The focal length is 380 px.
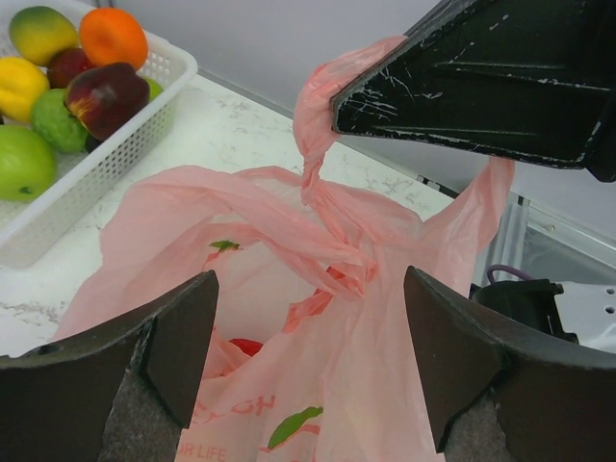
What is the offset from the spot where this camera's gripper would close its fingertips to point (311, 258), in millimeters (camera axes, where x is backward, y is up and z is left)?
(-36, 6, -1)

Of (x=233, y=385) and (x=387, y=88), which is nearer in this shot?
(x=387, y=88)

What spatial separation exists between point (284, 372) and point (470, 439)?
15.8 cm

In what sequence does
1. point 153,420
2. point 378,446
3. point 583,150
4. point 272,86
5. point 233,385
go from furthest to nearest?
point 272,86, point 233,385, point 378,446, point 583,150, point 153,420

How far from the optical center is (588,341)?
29.6 centimetres

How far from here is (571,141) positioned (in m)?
0.117

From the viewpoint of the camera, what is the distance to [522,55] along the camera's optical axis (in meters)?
0.111

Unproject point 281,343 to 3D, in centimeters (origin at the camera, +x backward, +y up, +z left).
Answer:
(-23.0, -6.8, 2.0)

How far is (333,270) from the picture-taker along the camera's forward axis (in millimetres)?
195

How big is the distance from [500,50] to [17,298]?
0.470 metres

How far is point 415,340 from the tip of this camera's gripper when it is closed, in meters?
0.045

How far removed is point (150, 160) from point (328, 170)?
250 millimetres

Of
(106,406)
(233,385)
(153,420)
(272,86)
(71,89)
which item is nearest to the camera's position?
(106,406)

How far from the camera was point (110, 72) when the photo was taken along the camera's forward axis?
397 millimetres

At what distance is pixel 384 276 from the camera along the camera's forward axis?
19.1 centimetres

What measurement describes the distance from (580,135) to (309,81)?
0.087 metres

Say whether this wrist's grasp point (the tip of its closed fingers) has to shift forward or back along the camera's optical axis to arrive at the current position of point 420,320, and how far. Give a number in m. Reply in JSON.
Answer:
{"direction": "back", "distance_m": 0.019}

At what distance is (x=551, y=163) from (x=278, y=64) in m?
0.581

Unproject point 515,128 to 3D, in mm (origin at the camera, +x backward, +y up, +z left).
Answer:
(-122, 34, -66)

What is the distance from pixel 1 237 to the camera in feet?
1.024

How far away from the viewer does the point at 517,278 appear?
50.9cm

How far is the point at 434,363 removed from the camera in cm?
11.4

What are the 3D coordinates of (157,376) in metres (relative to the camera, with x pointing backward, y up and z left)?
(-0.093, -0.036, 0.039)

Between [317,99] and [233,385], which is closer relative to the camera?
[317,99]

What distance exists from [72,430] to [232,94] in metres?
0.613

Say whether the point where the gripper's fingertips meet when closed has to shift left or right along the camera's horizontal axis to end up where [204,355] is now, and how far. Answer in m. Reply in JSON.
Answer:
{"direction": "left", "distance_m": 0.037}
